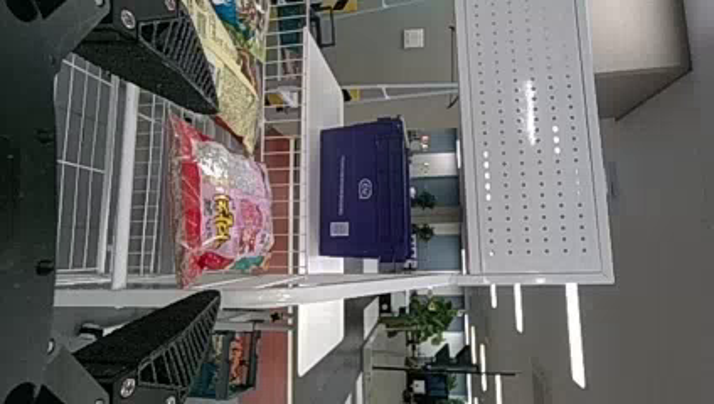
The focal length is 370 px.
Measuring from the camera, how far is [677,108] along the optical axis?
84.89 inches

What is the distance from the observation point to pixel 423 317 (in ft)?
22.068

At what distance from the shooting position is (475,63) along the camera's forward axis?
1.847 ft

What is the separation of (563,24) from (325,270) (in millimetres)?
1116

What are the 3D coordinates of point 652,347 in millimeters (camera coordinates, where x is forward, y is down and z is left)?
(2403, 977, -1923)

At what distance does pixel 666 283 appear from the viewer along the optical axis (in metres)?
2.279

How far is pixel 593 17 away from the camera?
2159mm

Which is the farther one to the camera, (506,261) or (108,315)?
(108,315)

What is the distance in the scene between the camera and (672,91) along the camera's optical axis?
219.8cm

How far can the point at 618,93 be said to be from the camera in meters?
2.378

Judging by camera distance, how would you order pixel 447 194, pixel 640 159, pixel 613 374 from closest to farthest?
pixel 640 159
pixel 613 374
pixel 447 194

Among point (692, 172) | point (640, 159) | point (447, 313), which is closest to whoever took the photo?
point (692, 172)

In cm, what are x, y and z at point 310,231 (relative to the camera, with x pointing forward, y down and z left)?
(132.2, 11.2, 18.7)

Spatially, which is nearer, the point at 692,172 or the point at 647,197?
the point at 692,172

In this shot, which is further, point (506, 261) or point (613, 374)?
point (613, 374)

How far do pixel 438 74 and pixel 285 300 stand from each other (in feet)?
7.560

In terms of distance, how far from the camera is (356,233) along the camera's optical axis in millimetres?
1348

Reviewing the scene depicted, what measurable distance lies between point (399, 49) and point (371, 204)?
1.464 meters

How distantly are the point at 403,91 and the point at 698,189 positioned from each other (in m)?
1.760

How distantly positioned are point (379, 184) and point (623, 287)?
8.022 feet

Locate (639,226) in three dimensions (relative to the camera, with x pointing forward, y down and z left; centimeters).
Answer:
(255.1, 18.3, -194.8)

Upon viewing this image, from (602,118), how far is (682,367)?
177.1 cm

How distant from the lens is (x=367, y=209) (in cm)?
135.0
